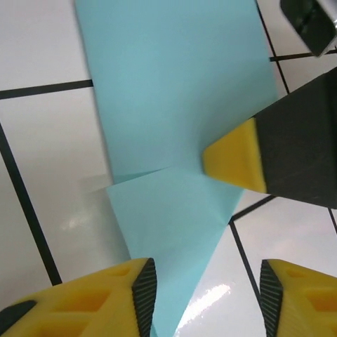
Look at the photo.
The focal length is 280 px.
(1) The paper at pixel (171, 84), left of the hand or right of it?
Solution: Left
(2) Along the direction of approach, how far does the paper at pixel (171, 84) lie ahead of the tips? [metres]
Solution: Roughly 0.108 m
